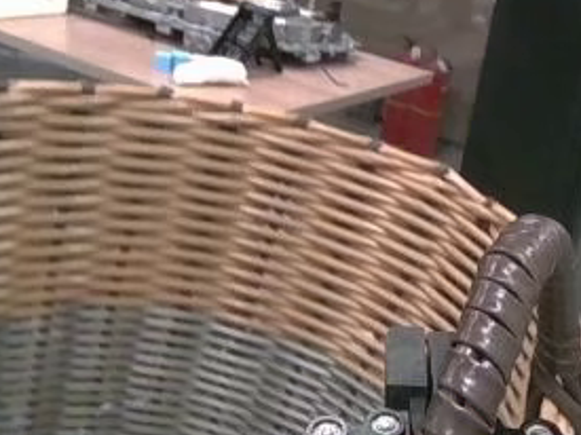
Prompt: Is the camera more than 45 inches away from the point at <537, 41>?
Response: Yep.

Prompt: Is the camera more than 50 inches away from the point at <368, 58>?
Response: Yep.

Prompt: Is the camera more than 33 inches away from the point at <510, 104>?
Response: Yep.

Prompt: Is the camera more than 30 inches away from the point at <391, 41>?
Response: Yep.

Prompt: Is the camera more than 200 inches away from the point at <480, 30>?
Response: Nope.

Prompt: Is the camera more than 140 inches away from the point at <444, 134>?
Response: Nope.

